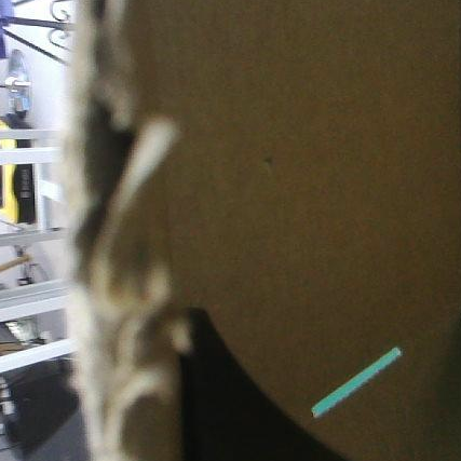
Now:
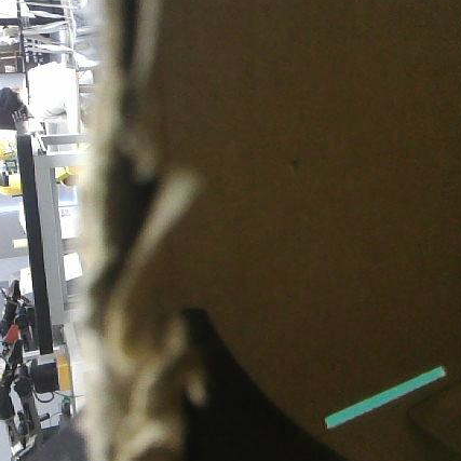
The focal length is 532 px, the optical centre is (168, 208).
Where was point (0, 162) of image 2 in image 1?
out of view
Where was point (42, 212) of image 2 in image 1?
out of view
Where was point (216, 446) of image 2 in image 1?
on the gripper
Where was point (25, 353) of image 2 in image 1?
out of view
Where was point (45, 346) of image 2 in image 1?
out of view
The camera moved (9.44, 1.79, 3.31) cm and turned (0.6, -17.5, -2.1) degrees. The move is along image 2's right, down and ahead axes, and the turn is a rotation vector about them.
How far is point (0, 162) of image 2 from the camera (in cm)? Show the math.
In image 1: out of view, so can't triangulate
Depth by eye ~ 437.3 cm
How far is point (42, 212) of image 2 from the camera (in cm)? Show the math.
In image 1: out of view, so can't triangulate
Depth by eye ~ 224.0 cm
